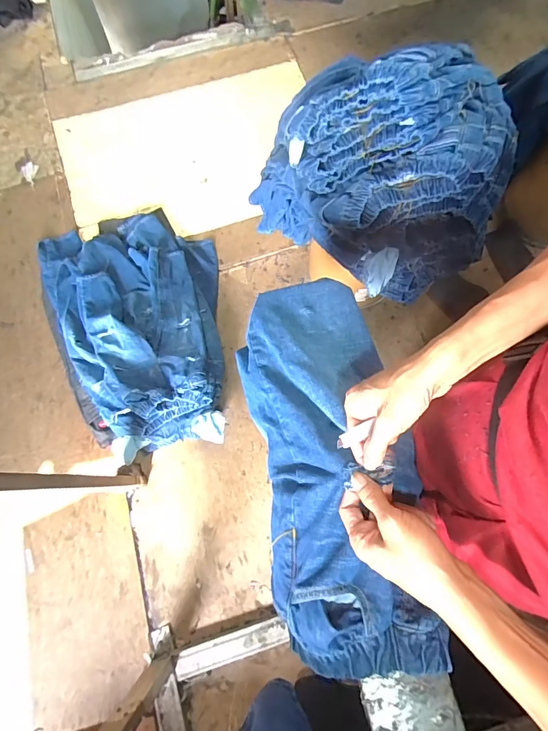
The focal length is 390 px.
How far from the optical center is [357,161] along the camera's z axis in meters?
0.770

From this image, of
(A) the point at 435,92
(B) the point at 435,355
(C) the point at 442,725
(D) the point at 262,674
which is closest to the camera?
(B) the point at 435,355

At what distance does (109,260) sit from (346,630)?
1.476m

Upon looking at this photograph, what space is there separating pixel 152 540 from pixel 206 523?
0.188 metres

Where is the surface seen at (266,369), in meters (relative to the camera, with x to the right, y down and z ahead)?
(-0.010, 0.005, 0.522)

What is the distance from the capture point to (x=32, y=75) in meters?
1.905

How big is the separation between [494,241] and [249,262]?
1.097 meters

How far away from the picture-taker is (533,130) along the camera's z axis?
4.600 ft

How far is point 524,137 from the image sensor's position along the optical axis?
4.716 ft

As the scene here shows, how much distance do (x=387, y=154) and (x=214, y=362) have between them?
87.1 centimetres

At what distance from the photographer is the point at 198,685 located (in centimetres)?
114.5

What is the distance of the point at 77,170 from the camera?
188.7 centimetres

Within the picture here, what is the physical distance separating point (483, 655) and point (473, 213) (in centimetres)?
76.4

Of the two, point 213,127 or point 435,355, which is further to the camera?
point 213,127

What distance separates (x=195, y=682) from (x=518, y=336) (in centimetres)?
132.3

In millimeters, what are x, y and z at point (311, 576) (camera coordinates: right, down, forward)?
(40, 230, 423)

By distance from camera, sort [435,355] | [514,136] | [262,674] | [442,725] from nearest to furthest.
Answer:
[435,355]
[442,725]
[514,136]
[262,674]

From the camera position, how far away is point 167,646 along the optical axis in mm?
1198

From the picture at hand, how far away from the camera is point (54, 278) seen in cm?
156.5

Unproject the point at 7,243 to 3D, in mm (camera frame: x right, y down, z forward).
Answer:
(-1148, -525, 1679)

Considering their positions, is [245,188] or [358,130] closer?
[358,130]

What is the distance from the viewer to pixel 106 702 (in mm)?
1160
